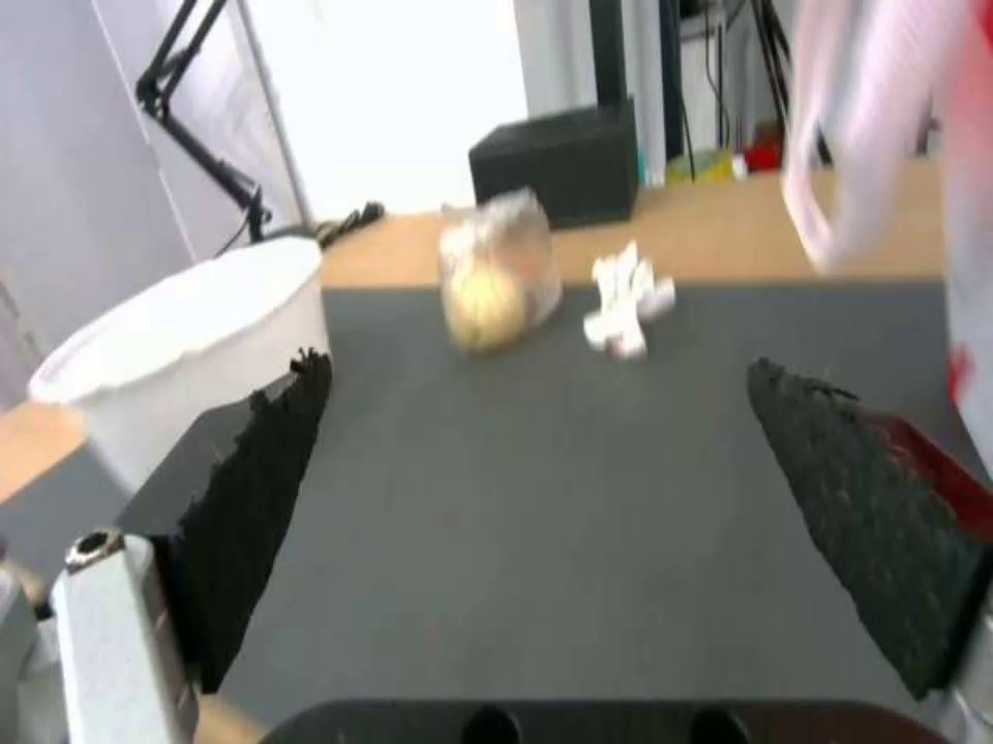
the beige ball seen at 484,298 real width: 7.1 centimetres.
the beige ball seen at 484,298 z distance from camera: 42.2 centimetres.
